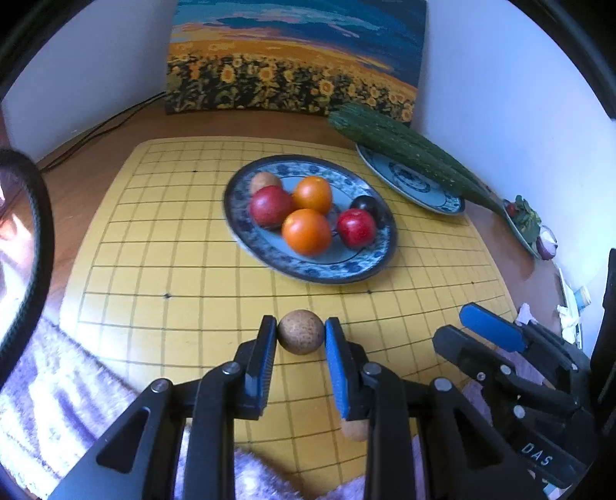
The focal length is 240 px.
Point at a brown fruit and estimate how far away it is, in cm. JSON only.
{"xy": [301, 331], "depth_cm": 11.0}
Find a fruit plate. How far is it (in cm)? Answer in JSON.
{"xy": [269, 246], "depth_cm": 16.6}
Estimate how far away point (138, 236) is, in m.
0.152
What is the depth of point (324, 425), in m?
0.110
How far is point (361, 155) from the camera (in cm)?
25.4
